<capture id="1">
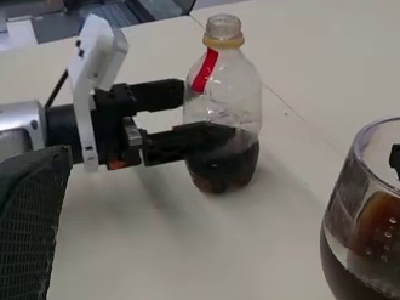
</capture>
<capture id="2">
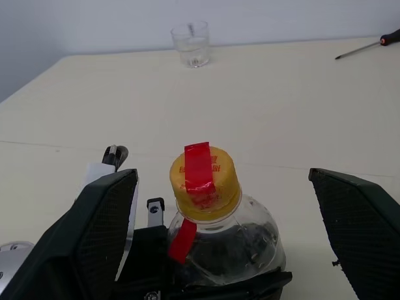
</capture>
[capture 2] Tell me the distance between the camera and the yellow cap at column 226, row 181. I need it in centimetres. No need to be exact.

Its depth is about 10 centimeters.

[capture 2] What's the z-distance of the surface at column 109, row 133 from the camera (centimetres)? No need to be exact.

The depth is 46 centimeters.

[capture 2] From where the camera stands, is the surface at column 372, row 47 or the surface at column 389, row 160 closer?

That would be the surface at column 389, row 160.

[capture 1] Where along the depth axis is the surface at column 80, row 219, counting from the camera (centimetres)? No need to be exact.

42 centimeters.

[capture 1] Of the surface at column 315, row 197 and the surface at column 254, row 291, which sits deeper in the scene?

The surface at column 315, row 197.

